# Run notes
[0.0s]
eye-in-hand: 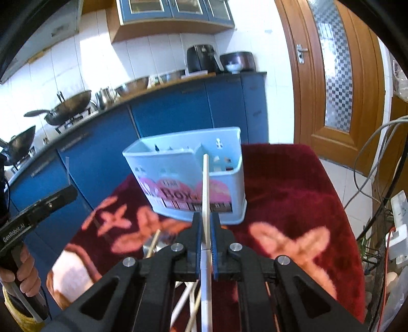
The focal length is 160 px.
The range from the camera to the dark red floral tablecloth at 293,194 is 270 millimeters.
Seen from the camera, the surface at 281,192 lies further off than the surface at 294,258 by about 115 millimeters.
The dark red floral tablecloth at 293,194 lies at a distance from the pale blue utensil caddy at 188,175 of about 207 millimeters.
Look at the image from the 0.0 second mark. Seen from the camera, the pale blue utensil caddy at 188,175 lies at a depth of 210 millimeters.
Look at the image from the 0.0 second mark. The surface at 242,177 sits 232 millimeters from the camera.
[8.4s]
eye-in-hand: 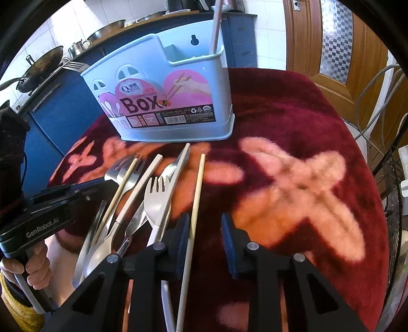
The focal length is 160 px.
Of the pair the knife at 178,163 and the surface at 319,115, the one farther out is the surface at 319,115.
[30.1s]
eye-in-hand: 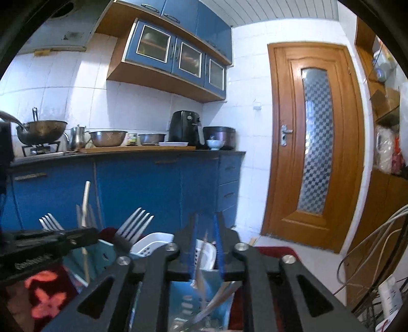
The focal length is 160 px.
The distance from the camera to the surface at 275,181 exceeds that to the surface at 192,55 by 290 millimeters.
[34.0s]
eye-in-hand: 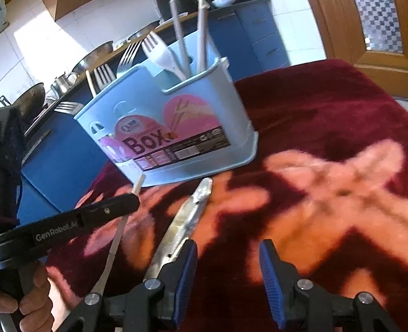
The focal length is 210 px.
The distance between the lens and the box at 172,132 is 209 millimeters.
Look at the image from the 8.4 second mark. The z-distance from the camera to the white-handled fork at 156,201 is 135 millimeters.
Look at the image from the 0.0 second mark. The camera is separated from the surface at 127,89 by 677 millimeters.
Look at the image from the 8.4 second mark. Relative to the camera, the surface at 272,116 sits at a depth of 200 millimeters.
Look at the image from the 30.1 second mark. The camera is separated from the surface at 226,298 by 104 millimeters.
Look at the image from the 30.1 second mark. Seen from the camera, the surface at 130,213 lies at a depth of 653 millimeters.
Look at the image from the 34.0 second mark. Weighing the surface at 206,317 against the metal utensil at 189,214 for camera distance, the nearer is the surface at 206,317.
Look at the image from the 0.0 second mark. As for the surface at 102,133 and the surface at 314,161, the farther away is the surface at 102,133.
